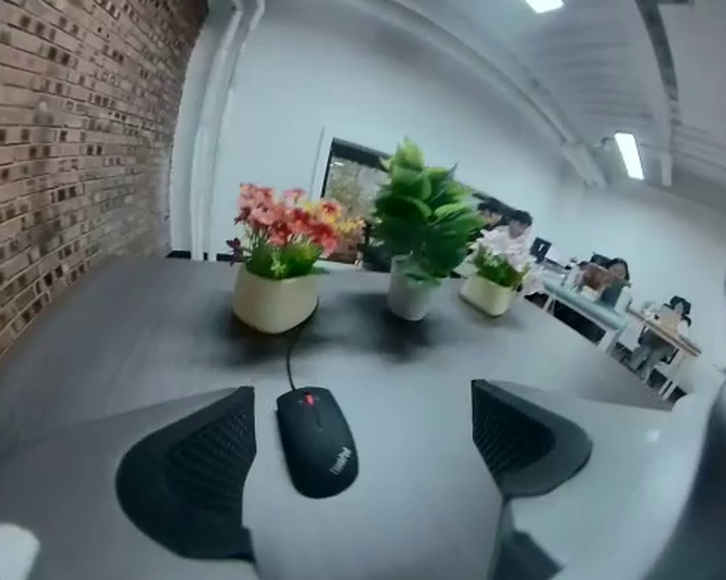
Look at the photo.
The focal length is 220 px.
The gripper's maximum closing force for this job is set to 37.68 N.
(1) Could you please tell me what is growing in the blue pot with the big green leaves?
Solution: The pot holding the big green leaves is actually white or pale grey, not blue, and it holds a leafy green plant.
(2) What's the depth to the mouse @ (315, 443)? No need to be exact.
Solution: About 159 millimetres
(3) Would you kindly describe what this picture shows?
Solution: A wide-angle view from a gripper shows a grey table with potted plants and a computer accessory on it, in an office where people sit at desks in the background.
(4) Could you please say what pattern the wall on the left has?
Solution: The wall on the left has a brick pattern with a mix of lighter and darker bricks.
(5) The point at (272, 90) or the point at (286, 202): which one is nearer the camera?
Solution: The point at (286, 202)
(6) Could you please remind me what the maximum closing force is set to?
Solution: The maximum closing force is set to 37.68 N.
